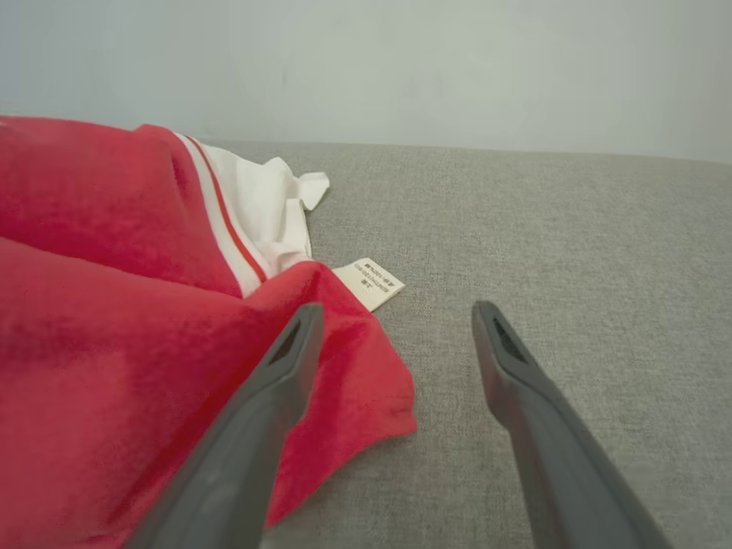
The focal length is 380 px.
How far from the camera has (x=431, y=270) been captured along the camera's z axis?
0.605 feet

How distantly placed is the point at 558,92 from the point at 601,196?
233mm

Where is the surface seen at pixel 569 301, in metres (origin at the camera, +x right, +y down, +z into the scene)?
(0.094, 0.012, 0.162)

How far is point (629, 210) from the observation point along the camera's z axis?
0.213m

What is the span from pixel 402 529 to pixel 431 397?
0.045 metres

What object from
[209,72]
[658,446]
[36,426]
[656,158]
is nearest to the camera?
[36,426]

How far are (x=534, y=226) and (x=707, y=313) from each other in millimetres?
93

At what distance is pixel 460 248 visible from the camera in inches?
7.65

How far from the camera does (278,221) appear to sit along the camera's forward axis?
20.6 centimetres

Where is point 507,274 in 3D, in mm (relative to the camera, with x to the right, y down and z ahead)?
(70, 0, 178)

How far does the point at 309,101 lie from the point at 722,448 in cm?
48.0

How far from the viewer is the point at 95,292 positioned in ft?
0.329

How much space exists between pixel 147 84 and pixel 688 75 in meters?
0.610

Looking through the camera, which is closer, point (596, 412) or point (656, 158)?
point (596, 412)

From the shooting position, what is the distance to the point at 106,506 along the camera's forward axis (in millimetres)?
98

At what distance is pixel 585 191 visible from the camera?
0.234m

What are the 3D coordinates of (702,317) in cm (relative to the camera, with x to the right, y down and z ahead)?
(15.4, 1.9, 15.0)

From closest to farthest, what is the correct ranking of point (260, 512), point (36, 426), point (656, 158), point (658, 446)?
point (260, 512)
point (36, 426)
point (658, 446)
point (656, 158)

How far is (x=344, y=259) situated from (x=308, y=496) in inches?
4.34

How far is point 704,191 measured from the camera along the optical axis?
230 mm

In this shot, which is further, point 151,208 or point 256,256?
point 256,256

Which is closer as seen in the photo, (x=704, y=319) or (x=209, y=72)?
(x=704, y=319)

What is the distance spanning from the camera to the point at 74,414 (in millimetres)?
95
